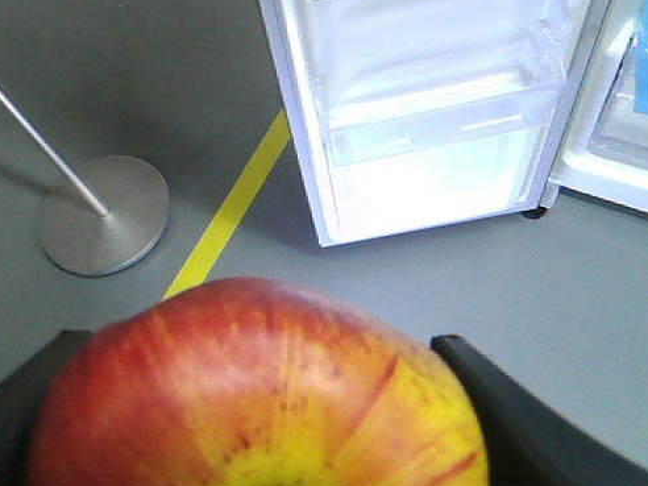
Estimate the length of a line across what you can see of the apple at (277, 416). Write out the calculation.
Physical size ≈ 6.1 cm
Edge pixels: (40, 416), (474, 416)
Size in pixels = 474 - 40 = 434 px
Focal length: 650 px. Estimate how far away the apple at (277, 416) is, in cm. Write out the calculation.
Distance from the camera = focal length · physical size / size in pixels = 650 · 6.1 / 434 = 9.1 cm
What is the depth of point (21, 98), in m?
1.604
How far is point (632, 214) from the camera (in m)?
1.147
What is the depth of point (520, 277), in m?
1.131
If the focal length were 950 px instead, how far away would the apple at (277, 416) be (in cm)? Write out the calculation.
Distance from the camera = focal length · physical size / size in pixels = 950 · 6.1 / 434 = 13.4 cm
